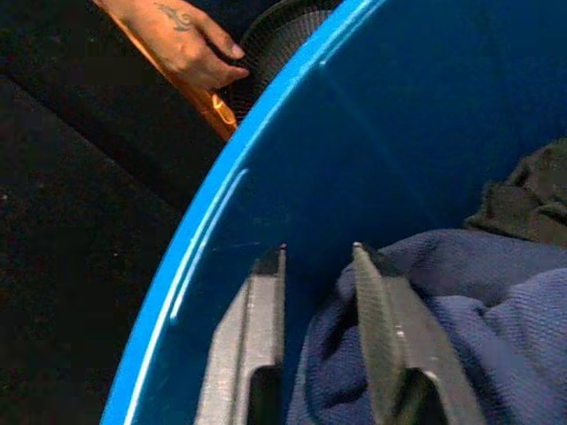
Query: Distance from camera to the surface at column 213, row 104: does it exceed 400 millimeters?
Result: Yes.
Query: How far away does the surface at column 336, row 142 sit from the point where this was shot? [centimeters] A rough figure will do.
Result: 13 centimeters.
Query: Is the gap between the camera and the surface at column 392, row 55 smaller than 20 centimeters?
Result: Yes.
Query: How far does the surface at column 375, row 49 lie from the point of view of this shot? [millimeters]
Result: 127 millimeters.
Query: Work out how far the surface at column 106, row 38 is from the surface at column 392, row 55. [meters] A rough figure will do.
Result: 0.43 meters.
